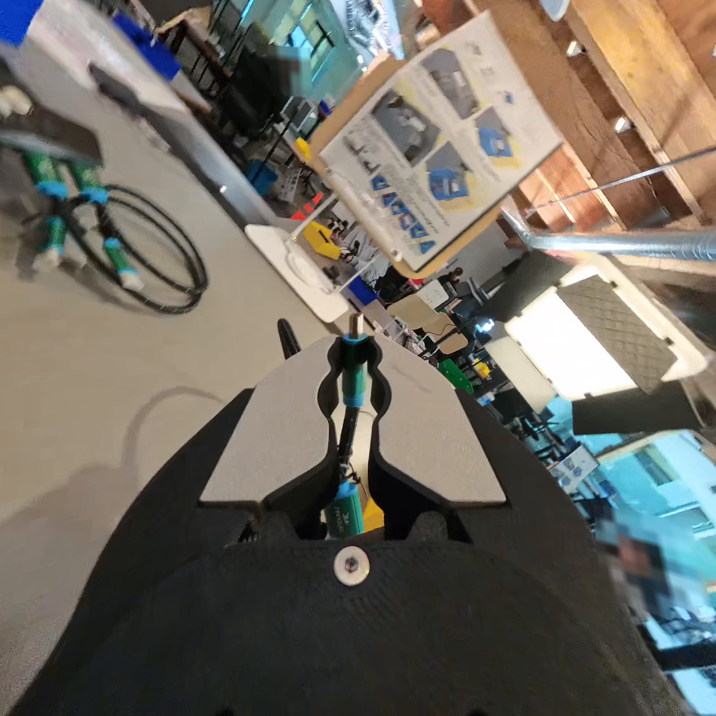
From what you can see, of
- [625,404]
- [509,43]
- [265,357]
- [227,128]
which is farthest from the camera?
[227,128]

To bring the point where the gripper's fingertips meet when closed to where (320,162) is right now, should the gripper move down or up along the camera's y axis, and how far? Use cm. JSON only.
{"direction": "up", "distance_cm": 35.9}

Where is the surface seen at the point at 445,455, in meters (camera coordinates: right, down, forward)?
(0.021, 0.024, 0.073)

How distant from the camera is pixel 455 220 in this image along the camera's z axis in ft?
1.849

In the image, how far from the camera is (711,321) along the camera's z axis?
8.895 ft

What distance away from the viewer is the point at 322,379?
0.324 feet

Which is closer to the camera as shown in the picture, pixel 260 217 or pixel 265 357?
pixel 265 357

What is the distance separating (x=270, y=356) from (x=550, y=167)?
19.245 ft

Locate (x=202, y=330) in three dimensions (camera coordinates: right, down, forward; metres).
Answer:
(-0.167, -0.029, 0.321)

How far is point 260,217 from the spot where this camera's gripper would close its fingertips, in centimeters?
58.1

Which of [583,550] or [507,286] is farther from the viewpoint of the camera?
[507,286]

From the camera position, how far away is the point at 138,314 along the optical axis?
27.5 centimetres

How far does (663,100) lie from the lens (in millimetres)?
2324

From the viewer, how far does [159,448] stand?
0.223 meters

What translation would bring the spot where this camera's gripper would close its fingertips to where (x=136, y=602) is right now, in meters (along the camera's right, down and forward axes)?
(-0.035, 0.048, -0.096)

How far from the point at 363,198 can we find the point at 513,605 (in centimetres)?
62.5

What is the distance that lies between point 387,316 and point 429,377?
2.397m

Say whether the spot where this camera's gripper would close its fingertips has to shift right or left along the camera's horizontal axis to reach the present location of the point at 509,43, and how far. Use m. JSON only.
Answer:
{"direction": "right", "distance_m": 1.654}

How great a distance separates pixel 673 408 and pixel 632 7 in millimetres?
3527

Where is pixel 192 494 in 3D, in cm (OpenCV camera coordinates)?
(-3.6, 3.0, 6.5)

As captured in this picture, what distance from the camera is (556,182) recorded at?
15.026 feet

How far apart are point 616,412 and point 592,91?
4.464 meters

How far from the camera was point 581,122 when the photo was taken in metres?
3.336

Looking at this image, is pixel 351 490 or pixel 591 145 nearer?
pixel 351 490

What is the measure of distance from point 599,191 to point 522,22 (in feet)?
6.482

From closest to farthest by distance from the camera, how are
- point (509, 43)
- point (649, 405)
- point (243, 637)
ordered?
point (243, 637), point (649, 405), point (509, 43)

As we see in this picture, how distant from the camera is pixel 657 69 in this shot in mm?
2272
